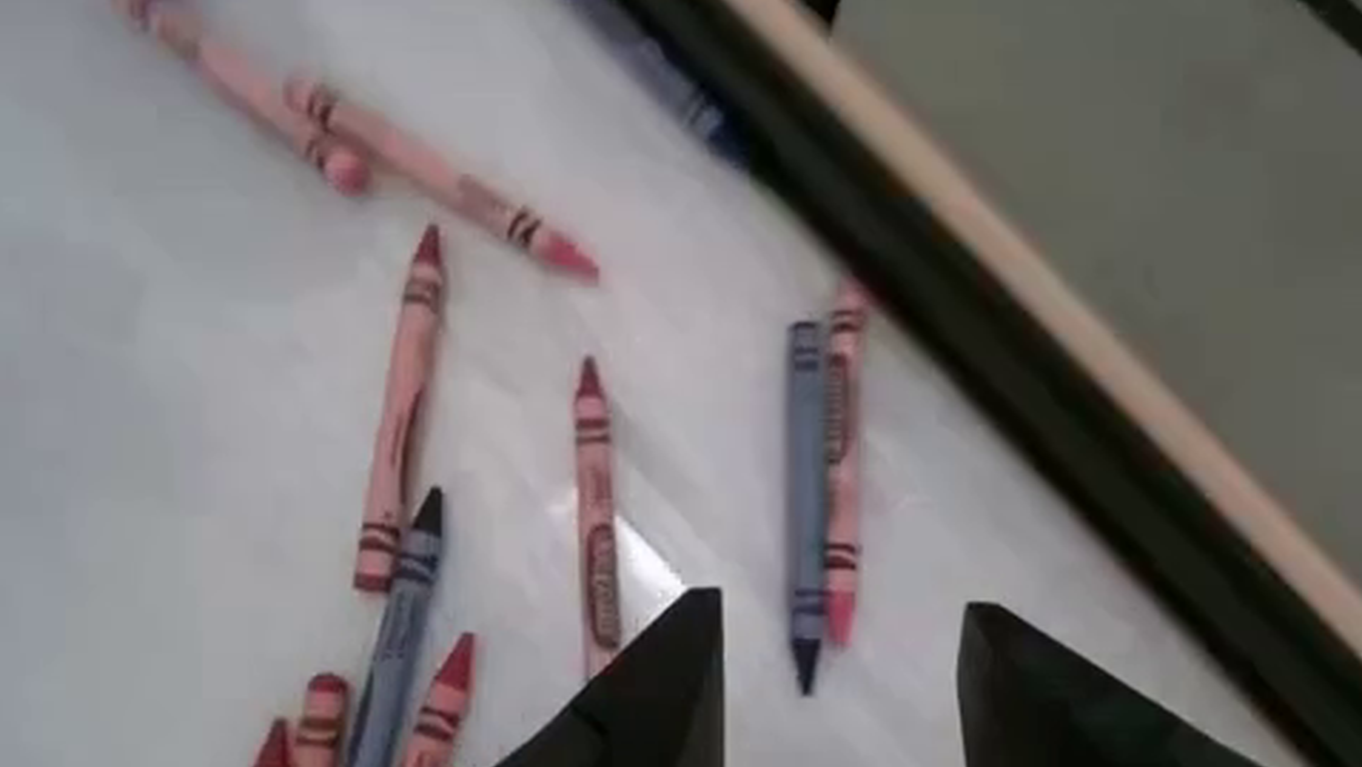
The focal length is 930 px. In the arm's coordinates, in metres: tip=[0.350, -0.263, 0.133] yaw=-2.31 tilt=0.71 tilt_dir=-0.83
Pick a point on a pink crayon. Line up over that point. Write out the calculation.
Pink crayon: at (423, 295)
Where the gripper would land: (765, 728)
Offset right in the image ~ -0.084 m
Offset up in the image ~ 0.099 m
Image right, in the arm's axes = (cos(yaw), sin(yaw)) = (cos(-2.31), sin(-2.31)) = (-0.674, -0.739)
Image up, in the arm's axes = (-sin(yaw), cos(yaw)) = (0.739, -0.674)
Move = offset right * image right + offset up * image up = -0.084 * (-0.674, -0.739) + 0.099 * (0.739, -0.674) = (0.130, -0.005) m
Target = tip + move = (0.350, -0.263) + (0.130, -0.005) = (0.480, -0.268) m
Distance to move = sqrt(0.130**2 + (-0.005)**2) = 0.130 m
Lined up before moving (within 0.02 m)? 0.130 >= 0.02, so no
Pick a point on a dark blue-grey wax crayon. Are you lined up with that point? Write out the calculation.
Dark blue-grey wax crayon: at (802, 337)
Where the gripper would land: (765, 728)
Offset right in the image ~ 0.008 m
Offset up in the image ~ 0.094 m
Image right, in the arm's axes = (cos(yaw), sin(yaw)) = (cos(-2.31), sin(-2.31)) = (-0.674, -0.739)
Image up, in the arm's axes = (-sin(yaw), cos(yaw)) = (0.739, -0.674)
Move = offset right * image right + offset up * image up = 0.008 * (-0.674, -0.739) + 0.094 * (0.739, -0.674) = (0.064, -0.069) m
Target = tip + move = (0.350, -0.263) + (0.064, -0.069) = (0.414, -0.332) m
Distance to move = sqrt(0.064**2 + (-0.069)**2) = 0.094 m
Lined up (within 0.02 m)? 0.094 >= 0.02, so no
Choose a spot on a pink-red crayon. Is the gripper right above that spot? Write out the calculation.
Pink-red crayon: at (460, 192)
Where the gripper would land: (765, 728)
Offset right in the image ~ -0.078 m
Offset up in the image ~ 0.127 m
Image right, in the arm's axes = (cos(yaw), sin(yaw)) = (cos(-2.31), sin(-2.31)) = (-0.674, -0.739)
Image up, in the arm's axes = (-sin(yaw), cos(yaw)) = (0.739, -0.674)
Move = offset right * image right + offset up * image up = -0.078 * (-0.674, -0.739) + 0.127 * (0.739, -0.674) = (0.146, -0.028) m
Target = tip + move = (0.350, -0.263) + (0.146, -0.028) = (0.496, -0.291) m
Distance to move = sqrt(0.146**2 + (-0.028)**2) = 0.149 m
Lined up (within 0.02 m)? 0.149 >= 0.02, so no
